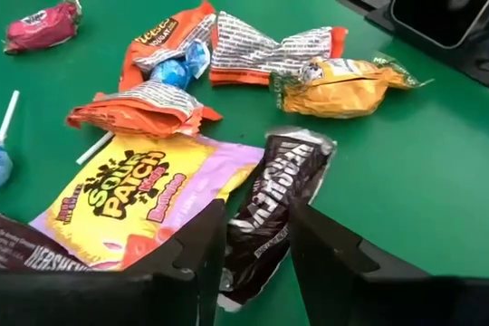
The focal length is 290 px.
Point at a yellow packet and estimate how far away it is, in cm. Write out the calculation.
Pixel: (150, 180)
Edges: (77, 256), (203, 136)
Size in the image = √((203 − 77)² + (256 − 136)²) = 174 px
True size ≈ 7.4 cm
Depth = focal length × true size / size in the image = 290 × 7.4 / 174 = 12.3 cm
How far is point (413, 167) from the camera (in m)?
0.12
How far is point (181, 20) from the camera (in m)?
0.17
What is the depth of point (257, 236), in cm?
10.4
